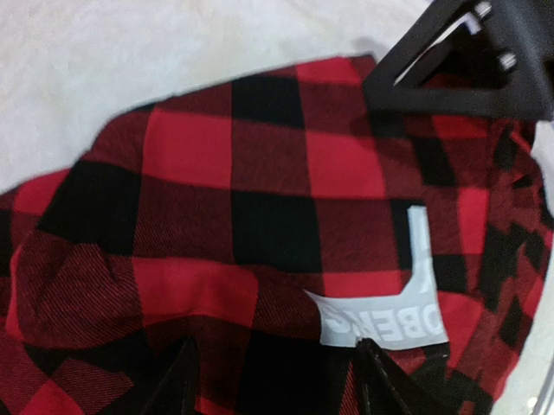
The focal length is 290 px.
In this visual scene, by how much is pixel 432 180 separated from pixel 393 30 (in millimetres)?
178

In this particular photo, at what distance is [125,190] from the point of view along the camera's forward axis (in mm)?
107

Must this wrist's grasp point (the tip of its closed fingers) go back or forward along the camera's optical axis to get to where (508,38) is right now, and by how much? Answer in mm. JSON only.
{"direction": "back", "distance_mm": 20}

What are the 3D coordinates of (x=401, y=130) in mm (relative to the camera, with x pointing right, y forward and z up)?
(73, 156, 42)

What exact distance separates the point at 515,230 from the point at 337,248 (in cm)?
11.9

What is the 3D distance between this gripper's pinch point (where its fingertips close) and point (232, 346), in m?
0.02

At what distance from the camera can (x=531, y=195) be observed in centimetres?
14.2

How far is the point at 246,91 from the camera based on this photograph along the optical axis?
0.463 feet

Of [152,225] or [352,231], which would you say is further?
[352,231]

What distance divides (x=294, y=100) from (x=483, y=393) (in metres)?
0.20

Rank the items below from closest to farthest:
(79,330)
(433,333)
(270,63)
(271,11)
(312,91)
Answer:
1. (79,330)
2. (433,333)
3. (312,91)
4. (270,63)
5. (271,11)

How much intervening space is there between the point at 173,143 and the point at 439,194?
0.14 meters

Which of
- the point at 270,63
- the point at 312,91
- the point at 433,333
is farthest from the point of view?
the point at 270,63

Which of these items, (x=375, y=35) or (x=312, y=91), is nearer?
(x=312, y=91)

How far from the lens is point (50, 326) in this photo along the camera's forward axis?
0.08 metres

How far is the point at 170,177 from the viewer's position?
4.51 inches

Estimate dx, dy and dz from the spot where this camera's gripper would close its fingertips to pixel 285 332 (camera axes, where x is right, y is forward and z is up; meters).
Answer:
(0.003, 0.007, 0.006)

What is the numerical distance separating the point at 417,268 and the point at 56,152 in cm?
20.0

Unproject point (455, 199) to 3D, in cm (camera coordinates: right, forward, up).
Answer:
(10.2, 14.5, 0.2)

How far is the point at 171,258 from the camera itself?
10.2cm

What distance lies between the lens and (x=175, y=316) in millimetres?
95

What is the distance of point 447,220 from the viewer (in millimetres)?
140

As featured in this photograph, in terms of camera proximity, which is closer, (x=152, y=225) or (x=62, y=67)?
(x=152, y=225)

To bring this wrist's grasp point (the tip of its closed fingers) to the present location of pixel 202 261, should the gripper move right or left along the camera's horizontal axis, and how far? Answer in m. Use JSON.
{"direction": "left", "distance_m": 0.027}

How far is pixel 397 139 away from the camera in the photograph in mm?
153

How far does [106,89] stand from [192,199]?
10.7cm

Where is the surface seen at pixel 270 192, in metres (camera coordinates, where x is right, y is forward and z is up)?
(-0.002, 0.125, 0.004)
